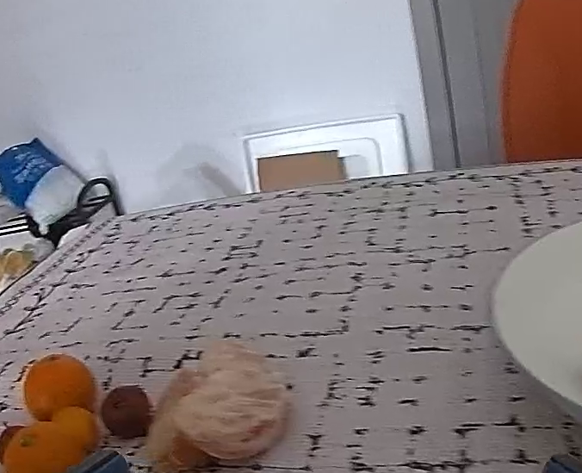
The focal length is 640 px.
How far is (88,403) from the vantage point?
32.1 centimetres

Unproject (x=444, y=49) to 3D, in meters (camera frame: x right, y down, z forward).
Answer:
(0.412, -0.518, 1.679)

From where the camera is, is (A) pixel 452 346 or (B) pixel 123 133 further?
(B) pixel 123 133

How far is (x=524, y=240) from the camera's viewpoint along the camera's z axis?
403 millimetres

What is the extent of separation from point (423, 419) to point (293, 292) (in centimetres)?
14.8

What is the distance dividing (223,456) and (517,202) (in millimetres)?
314

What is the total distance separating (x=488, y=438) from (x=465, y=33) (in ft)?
5.21

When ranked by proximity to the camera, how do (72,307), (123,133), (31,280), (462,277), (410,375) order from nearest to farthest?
(410,375) → (462,277) → (72,307) → (31,280) → (123,133)

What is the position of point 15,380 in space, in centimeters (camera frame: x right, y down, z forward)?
(-17.6, 8.7, 37.3)

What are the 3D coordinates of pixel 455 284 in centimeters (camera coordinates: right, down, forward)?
(9.6, 2.8, 36.9)

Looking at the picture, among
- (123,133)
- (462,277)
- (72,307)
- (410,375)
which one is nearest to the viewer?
(410,375)

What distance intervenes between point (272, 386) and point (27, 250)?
1963 mm

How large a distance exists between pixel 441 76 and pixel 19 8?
1.35 metres

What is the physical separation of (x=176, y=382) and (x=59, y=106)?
1.91 meters

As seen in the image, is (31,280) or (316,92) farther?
(316,92)

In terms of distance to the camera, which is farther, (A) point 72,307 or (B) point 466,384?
(A) point 72,307

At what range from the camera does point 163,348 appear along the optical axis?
368 millimetres

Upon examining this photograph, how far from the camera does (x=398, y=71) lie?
68.44 inches

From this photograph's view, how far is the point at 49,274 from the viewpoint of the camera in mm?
555

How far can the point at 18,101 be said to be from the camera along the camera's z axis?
2034mm

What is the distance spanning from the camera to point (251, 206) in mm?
600

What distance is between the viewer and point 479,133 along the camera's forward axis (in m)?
1.74

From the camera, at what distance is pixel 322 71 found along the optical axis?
1.79 metres
